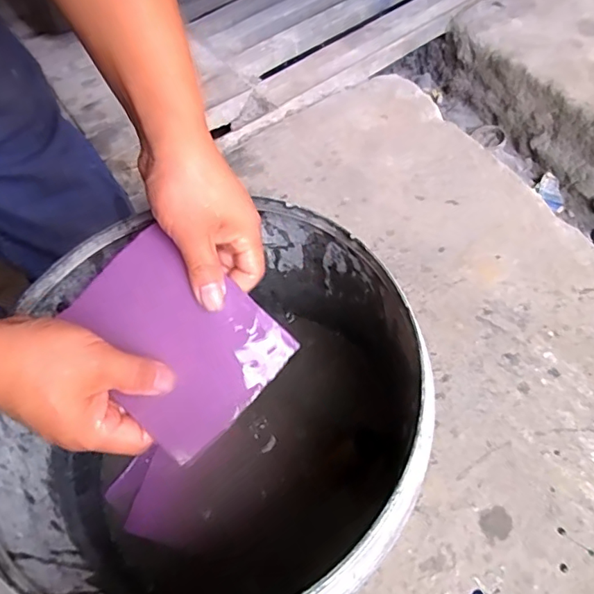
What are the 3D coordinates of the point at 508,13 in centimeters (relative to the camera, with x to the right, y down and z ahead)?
(52.7, -70.4, 118.1)

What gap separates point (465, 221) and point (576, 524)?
1.625 ft

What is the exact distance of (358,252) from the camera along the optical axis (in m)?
0.392

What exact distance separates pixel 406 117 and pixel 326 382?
727 millimetres

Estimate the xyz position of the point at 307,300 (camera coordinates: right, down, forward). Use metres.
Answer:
(0.012, 0.003, 0.525)

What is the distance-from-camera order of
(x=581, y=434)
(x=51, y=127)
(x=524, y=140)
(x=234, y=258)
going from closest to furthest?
(x=234, y=258), (x=51, y=127), (x=581, y=434), (x=524, y=140)

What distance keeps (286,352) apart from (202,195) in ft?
0.415

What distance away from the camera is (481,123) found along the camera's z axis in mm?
1259

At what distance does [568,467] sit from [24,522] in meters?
0.598

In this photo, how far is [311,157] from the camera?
101.3 cm

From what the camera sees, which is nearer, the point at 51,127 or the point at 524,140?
the point at 51,127

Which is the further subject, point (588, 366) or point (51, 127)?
point (588, 366)

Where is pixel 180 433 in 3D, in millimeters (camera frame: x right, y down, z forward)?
(-76, 89, 344)

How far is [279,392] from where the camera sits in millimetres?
519

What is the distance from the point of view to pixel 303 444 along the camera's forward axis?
0.487m

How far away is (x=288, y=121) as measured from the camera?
42.22 inches

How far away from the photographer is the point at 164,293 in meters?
0.368

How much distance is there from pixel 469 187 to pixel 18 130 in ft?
2.386

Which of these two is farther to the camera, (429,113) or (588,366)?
(429,113)

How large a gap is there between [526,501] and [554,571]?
0.075m

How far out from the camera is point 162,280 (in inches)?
14.51

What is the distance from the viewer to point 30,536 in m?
0.349

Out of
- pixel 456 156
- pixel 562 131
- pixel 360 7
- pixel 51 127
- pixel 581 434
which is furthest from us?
pixel 360 7
